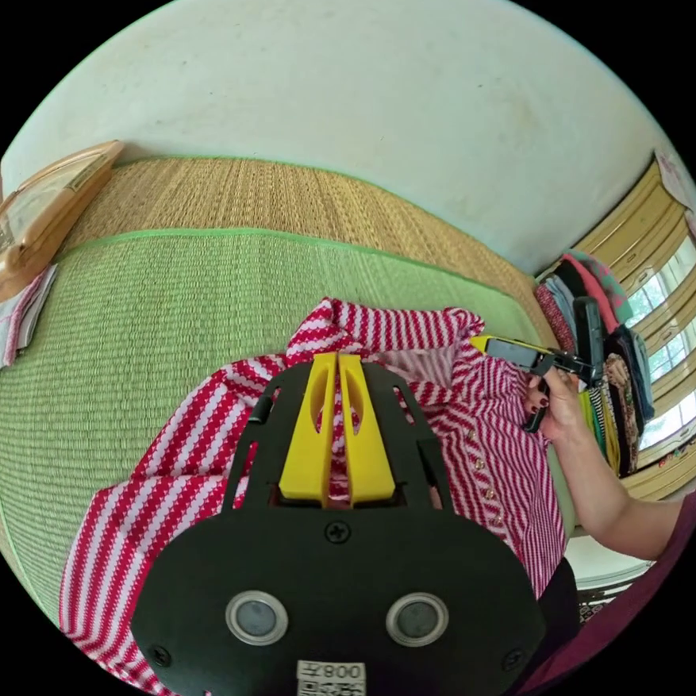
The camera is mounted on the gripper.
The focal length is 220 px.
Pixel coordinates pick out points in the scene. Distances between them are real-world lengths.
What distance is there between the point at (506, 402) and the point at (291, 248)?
Roughly 0.582 m.
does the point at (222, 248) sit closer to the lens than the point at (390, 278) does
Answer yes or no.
Yes.
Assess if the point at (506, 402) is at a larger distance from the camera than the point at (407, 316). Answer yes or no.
Yes.
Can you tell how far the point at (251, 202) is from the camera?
Roughly 0.394 m.
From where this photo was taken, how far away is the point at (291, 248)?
Roughly 0.372 m.
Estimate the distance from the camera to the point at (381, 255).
Roughly 0.477 m.
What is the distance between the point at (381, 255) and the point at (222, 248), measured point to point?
Roughly 0.325 m.
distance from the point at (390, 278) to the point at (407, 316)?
Roughly 0.113 m.
